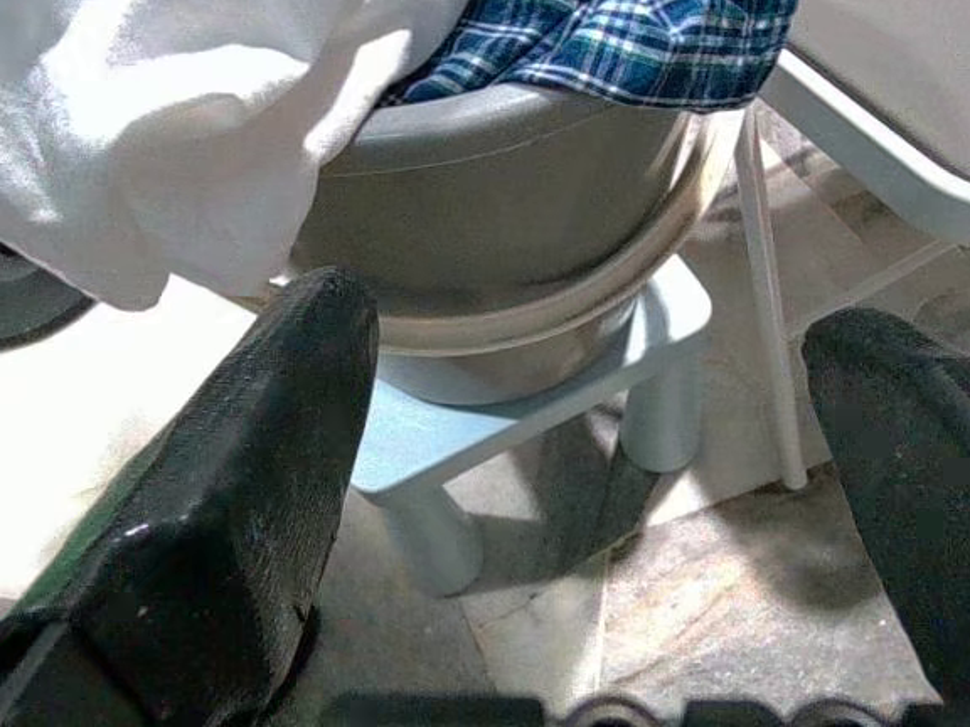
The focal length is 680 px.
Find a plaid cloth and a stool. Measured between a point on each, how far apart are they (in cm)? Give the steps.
Plaid cloth: pixel (671, 15), depth ≈ 19.8 cm
Stool: pixel (416, 445), depth ≈ 47.0 cm
Difference in the image plane ≈ 21.5 cm
Depth difference = 47.0 − 19.8 = 27.2 cm
Distance = √(difference in the image plane² + depth difference²) = √(21.5² + 27.2²) = 34.7 cm
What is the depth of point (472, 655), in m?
0.666
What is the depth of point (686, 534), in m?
0.708
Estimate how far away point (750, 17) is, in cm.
20.8
